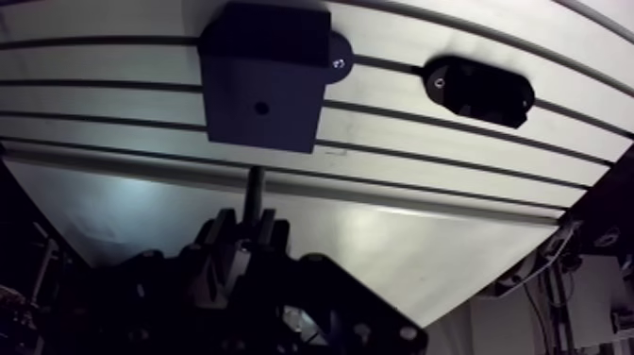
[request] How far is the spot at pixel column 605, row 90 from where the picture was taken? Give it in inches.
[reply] 9.7
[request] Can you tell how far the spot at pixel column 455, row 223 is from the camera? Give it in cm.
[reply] 42.5
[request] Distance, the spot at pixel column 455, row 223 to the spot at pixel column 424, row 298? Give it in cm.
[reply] 28.3
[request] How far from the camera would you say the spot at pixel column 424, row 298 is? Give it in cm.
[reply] 64.9
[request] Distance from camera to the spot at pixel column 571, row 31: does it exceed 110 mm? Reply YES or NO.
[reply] YES
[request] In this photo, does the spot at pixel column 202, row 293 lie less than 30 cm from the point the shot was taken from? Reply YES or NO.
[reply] YES
